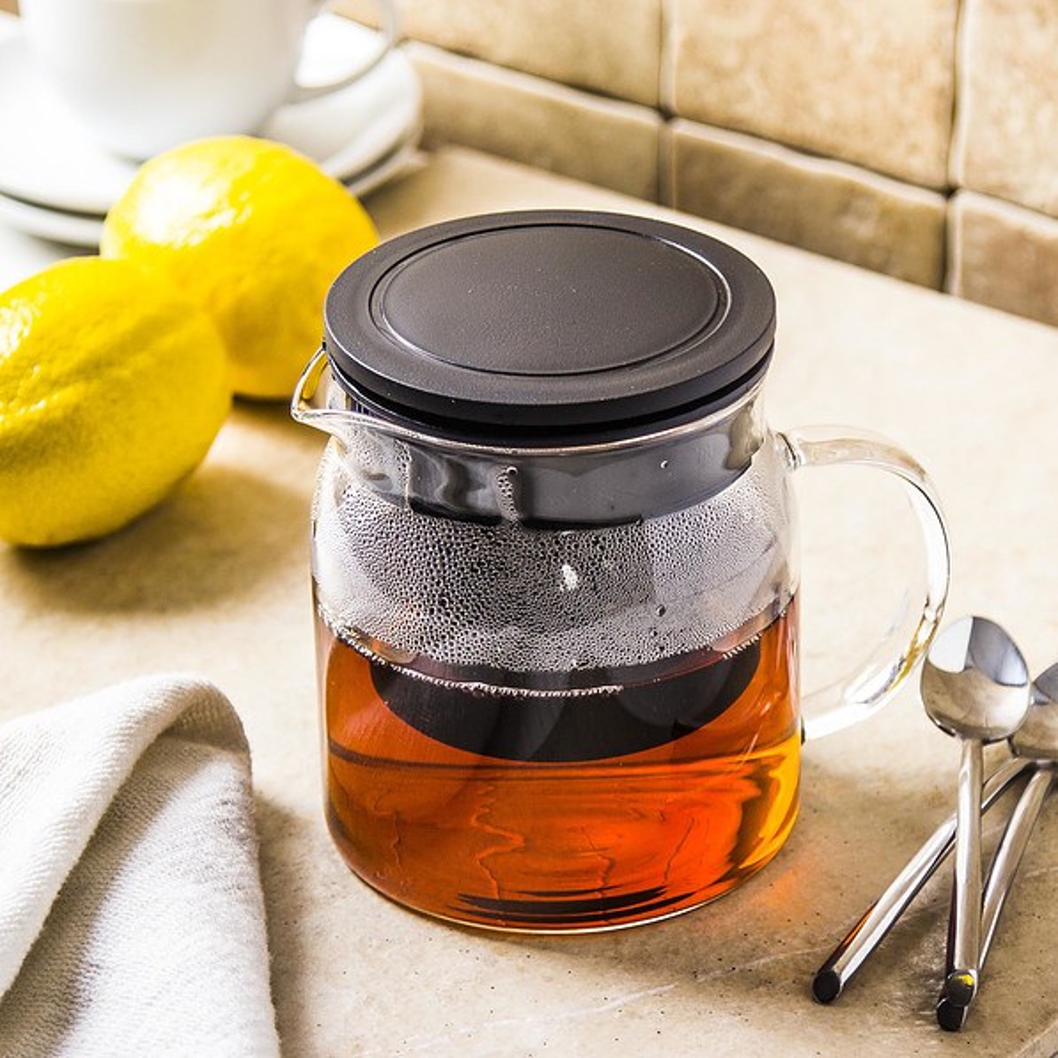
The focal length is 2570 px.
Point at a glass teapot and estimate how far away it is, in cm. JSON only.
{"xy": [569, 573], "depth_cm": 53.0}
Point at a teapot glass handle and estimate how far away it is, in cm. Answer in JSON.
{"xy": [913, 612], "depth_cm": 58.6}
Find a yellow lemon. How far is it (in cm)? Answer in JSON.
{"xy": [245, 247], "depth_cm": 72.7}
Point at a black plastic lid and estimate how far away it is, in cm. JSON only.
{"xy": [548, 325], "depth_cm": 53.0}
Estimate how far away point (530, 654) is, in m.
0.534
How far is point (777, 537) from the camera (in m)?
0.560
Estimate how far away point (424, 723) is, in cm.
54.9
